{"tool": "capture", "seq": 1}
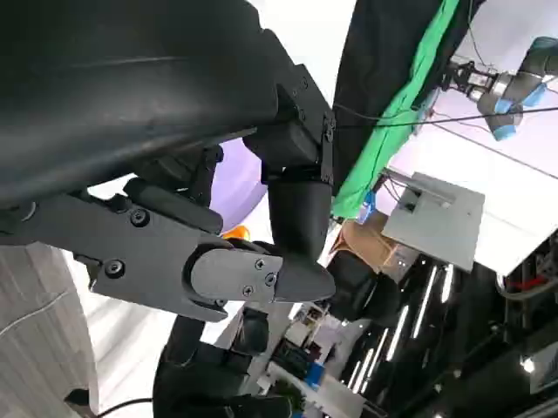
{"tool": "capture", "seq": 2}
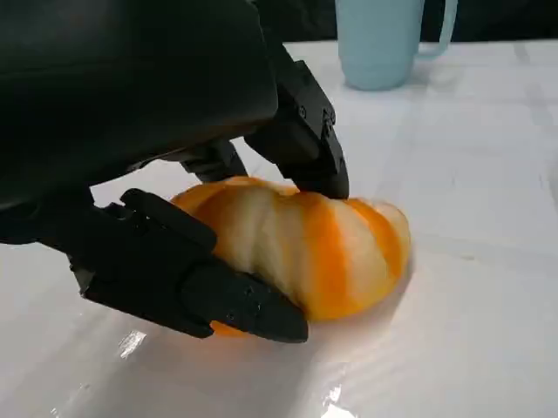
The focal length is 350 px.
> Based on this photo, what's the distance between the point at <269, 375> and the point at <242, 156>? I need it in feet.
0.6 feet
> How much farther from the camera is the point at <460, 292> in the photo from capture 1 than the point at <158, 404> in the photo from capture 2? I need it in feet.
15.3 feet
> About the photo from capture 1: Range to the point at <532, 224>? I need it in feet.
6.7 feet
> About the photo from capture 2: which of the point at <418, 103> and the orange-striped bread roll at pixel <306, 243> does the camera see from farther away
the point at <418, 103>
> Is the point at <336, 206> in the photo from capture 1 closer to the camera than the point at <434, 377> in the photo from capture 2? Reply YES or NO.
NO
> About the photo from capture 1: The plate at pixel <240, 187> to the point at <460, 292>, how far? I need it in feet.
16.9 feet
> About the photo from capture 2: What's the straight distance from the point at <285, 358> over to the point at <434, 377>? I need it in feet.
0.2 feet
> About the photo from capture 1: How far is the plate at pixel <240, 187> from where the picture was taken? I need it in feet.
1.5 feet
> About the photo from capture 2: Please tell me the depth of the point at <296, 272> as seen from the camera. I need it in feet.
0.4 feet
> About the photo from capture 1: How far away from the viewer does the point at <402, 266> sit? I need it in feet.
19.7 feet
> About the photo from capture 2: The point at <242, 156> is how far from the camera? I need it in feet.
0.9 feet
